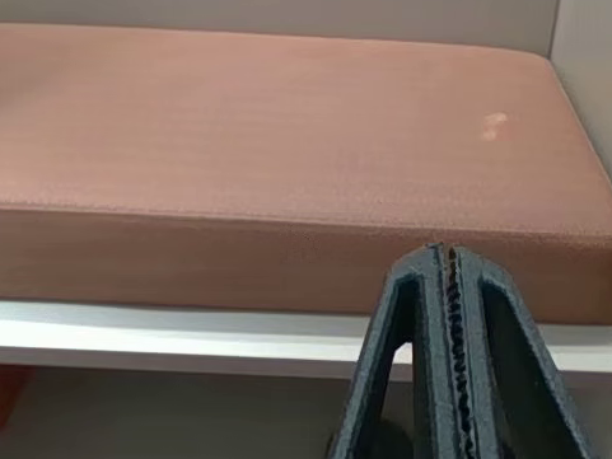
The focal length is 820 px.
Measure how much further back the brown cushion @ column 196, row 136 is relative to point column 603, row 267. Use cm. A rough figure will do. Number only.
11
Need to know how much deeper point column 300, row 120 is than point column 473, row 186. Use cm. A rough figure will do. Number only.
11
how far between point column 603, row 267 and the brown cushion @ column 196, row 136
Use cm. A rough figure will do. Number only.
35
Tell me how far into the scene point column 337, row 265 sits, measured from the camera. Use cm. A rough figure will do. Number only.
62
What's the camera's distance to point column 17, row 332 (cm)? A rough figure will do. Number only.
63
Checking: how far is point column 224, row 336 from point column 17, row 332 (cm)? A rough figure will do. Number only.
15
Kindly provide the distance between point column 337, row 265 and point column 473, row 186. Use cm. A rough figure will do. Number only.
13
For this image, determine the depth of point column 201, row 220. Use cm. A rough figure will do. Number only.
61
